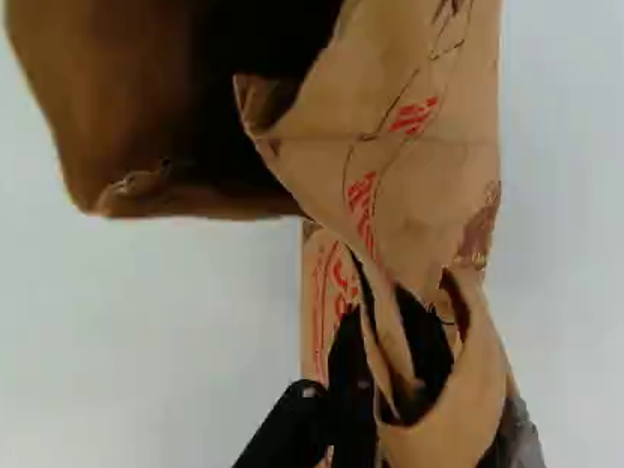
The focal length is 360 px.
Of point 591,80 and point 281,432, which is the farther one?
point 591,80

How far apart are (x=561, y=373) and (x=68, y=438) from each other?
28.68 inches

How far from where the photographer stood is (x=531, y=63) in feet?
1.304

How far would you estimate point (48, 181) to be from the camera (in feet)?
1.715

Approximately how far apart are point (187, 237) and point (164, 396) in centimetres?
23.7

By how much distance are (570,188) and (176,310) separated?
1.799 feet

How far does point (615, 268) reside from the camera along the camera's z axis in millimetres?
419

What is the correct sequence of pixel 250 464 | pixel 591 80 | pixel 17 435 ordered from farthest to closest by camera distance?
pixel 17 435 → pixel 591 80 → pixel 250 464

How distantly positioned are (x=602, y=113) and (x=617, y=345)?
32.6 centimetres

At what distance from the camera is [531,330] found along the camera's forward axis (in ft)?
1.486

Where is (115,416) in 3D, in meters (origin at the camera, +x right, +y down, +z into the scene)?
(-0.276, 0.262, 0.576)

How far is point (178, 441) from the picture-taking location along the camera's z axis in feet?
1.867

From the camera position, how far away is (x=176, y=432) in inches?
22.30

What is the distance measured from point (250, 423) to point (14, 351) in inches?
13.29

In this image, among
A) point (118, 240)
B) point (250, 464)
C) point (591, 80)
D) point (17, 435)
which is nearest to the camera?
point (250, 464)

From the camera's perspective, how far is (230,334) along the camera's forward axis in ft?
1.719

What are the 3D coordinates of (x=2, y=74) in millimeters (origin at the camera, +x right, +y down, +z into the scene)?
(-360, -188, 505)

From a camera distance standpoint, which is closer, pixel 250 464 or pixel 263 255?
pixel 250 464

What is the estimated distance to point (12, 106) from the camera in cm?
51.2

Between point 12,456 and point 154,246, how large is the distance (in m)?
0.414

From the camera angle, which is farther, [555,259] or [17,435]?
[17,435]

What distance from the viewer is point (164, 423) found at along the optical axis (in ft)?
1.858

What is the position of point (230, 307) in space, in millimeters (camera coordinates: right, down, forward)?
(-105, 99, 517)
